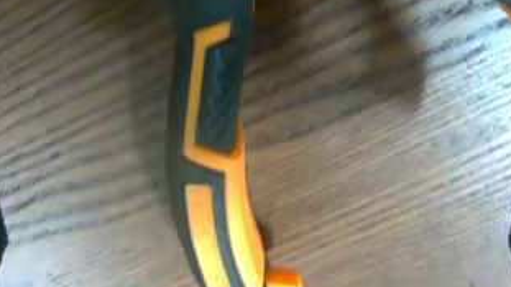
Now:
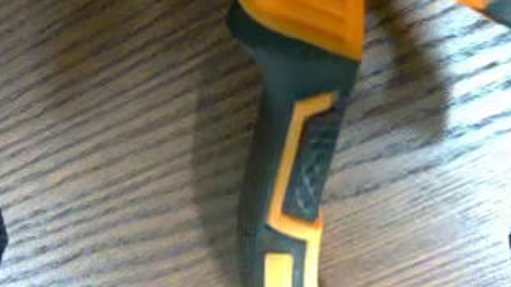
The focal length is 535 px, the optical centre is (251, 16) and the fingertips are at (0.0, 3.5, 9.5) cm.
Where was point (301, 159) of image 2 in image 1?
[208, 90]
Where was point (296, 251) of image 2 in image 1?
[215, 182]
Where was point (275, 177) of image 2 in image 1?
[185, 109]
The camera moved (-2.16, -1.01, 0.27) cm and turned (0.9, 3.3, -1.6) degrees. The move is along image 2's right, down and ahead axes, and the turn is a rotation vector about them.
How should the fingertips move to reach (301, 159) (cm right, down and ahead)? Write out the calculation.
Same point in image 1: (208, 90)
Lens distortion: small
Without the rotation = (208, 90) rotated by (-0.9, -3.3, 1.6) degrees = (174, 97)
Disparity in x = 174 − 301 = -127 px
Pixels from centre = 174 − 251 = -77 px
Depth = (focal length × move right − pixels from centre × move ahead) / disparity = (535 × (-2.16) − (-77) × 0.27) / (-127) = (-1155.6 − (-20.79)) / (-127) = -1134.81 / (-127) = 8.9 cm
Right of the camera = (x − centre x) × depth / focal length = (301 − 251) × 8.9 / 535 = 0.8 cm
Down from the camera = (y − centre y) × depth / focal length = (159 − 16) × 8.9 / 535 = 2.4 cm
From the fingertips = (right, down, depth) − fingertips = (0.8, 2.4, 8.9) − (0.0, 3.5, 9.5) = (0.8, -1.1, -0.6) cm
Would closing now pinch that exact spot? maybe
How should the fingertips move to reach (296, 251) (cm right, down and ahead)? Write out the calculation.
Same point in image 1: (215, 182)
Lens distortion: small
Without the rotation = (215, 182) rotated by (-0.9, -3.3, 1.6) degrees = (179, 191)
Disparity in x = 179 − 296 = -117 px
Pixels from centre = 179 − 251 = -72 px
Depth = (focal length × move right − pixels from centre × move ahead) / disparity = (535 × (-2.16) − (-72) × 0.27) / (-117) = (-1155.6 − (-19.44)) / (-117) = -1136.16 / (-117) = 9.7 cm
Right of the camera = (x − centre x) × depth / focal length = (296 − 251) × 9.7 / 535 = 0.8 cm
Down from the camera = (y − centre y) × depth / focal length = (251 − 16) × 9.7 / 535 = 4.3 cm
From the fingertips = (right, down, depth) − fingertips = (0.8, 4.3, 9.7) − (0.0, 3.5, 9.5) = (0.8, 0.8, 0.2) cm
Would closing now pinch that exact spot? yes
